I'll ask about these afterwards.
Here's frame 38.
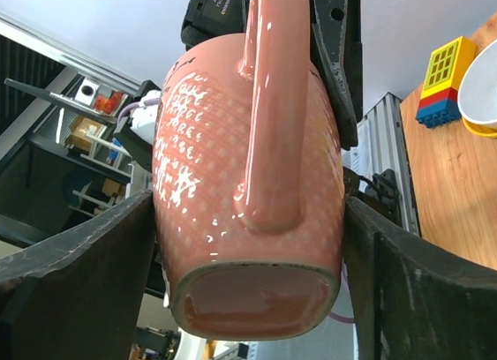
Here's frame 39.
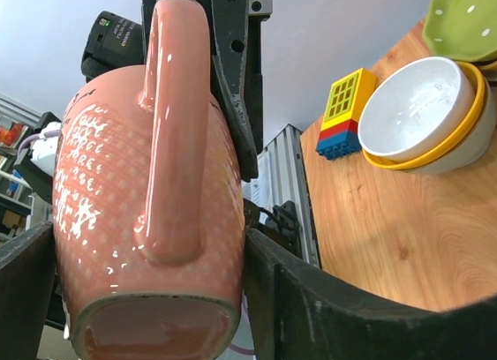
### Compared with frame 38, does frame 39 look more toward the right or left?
Right.

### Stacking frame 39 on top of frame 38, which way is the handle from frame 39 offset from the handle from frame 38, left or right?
Left.

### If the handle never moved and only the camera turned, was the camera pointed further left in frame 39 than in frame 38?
No.

